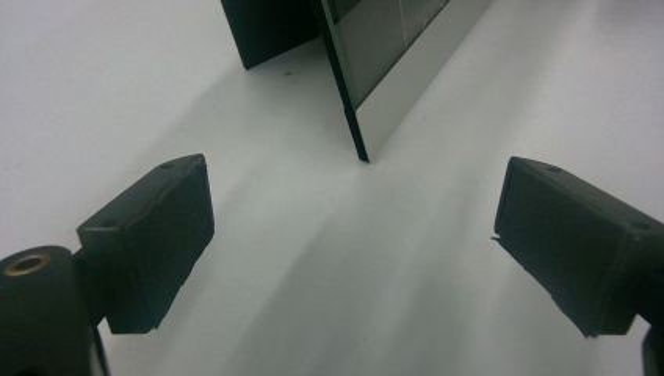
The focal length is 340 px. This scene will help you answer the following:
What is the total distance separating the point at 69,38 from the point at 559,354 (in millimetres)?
294

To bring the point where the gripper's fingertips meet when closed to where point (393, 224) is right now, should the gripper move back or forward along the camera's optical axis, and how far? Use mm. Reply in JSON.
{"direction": "forward", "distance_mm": 22}

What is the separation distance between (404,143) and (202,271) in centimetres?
9.7

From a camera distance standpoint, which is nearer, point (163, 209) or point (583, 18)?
point (163, 209)

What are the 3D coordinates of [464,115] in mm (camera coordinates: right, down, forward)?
(59, -33, 152)

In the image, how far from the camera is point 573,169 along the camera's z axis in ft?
0.439

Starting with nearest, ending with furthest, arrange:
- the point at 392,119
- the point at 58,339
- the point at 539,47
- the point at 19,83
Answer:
the point at 58,339 → the point at 392,119 → the point at 539,47 → the point at 19,83

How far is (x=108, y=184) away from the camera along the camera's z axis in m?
0.152

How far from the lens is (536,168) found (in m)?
0.083

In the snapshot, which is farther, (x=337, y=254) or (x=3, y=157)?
(x=3, y=157)

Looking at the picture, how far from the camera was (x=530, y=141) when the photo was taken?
0.142m

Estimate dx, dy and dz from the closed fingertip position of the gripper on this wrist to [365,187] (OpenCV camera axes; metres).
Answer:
(0.009, 0.004, 0.031)

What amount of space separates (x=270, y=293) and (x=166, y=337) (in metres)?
0.038

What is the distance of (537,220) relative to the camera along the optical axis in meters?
0.081

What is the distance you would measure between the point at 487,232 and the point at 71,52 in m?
0.249

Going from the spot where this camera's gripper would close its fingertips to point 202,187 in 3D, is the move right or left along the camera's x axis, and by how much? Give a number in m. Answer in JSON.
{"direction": "left", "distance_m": 0.039}

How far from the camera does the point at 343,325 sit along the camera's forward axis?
11.4 cm

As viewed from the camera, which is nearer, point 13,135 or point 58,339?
point 58,339

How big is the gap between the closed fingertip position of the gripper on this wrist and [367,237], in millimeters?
32

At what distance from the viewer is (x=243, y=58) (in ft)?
0.574

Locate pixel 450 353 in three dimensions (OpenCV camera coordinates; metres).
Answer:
(0.037, 0.052, 0.106)

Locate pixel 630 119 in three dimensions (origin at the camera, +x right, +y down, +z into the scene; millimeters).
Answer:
(126, -29, 143)

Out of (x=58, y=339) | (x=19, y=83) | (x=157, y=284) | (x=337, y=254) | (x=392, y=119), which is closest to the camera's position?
(x=58, y=339)

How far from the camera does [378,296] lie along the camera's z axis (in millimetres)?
117

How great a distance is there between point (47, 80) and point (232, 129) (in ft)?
0.405

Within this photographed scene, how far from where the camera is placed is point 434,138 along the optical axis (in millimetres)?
148

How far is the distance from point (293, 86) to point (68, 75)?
134mm
